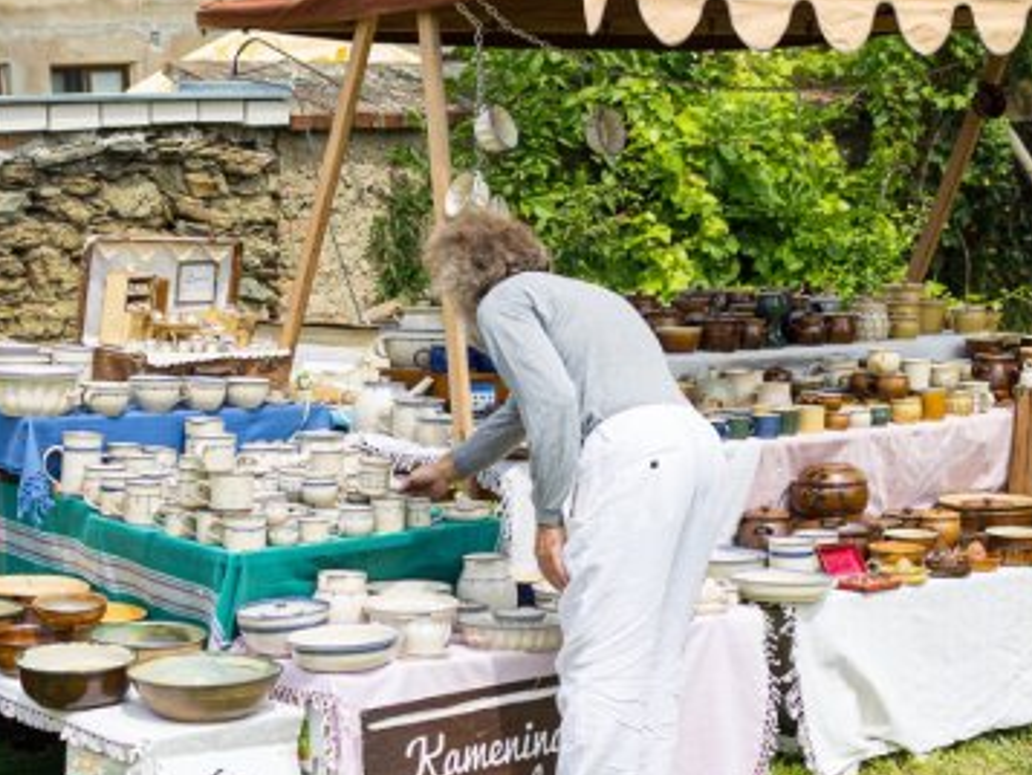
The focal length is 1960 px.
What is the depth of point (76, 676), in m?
4.512
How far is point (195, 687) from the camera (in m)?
4.359
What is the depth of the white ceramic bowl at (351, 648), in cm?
452.3
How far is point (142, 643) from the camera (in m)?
4.820
